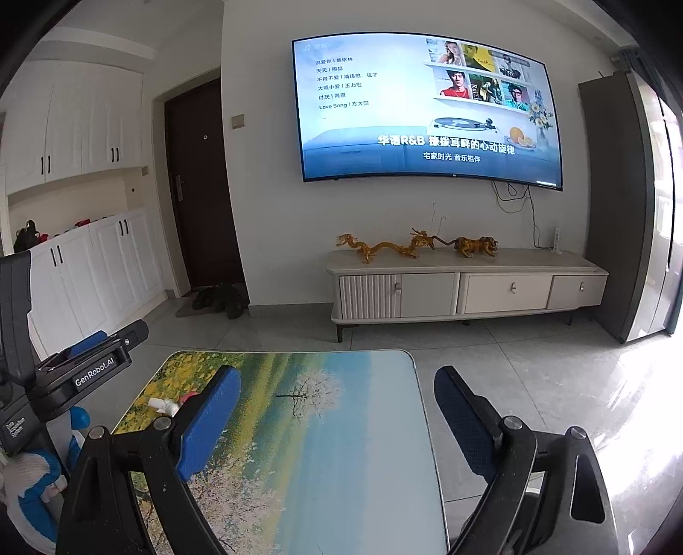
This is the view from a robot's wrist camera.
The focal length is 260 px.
<question>What's farther from the viewpoint: pixel (141, 278) or pixel (266, 215)? Answer in JSON.</question>
<answer>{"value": "pixel (141, 278)"}</answer>
<question>I want to know how far pixel (265, 257) is from pixel (210, 275). Give it in feet. Answer in JSON.</question>
<answer>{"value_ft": 3.6}</answer>
<question>Which is nearer in depth, pixel (210, 275) or pixel (265, 257)? Answer in JSON.</question>
<answer>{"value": "pixel (265, 257)"}</answer>
<question>please estimate depth for pixel (255, 232)
Give it in feet. Answer in JSON.</question>
<answer>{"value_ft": 4.8}</answer>
<question>Check: pixel (115, 327) nearer than 9ft to camera? Answer in JSON.</question>
<answer>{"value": true}</answer>
<question>Pixel (266, 215) from pixel (255, 232), distance (feet)? Answer in JSON.</question>
<answer>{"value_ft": 0.4}</answer>
<question>Report the depth value at pixel (138, 173). Give it in feet. Answer in JSON.</question>
<answer>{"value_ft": 5.6}</answer>
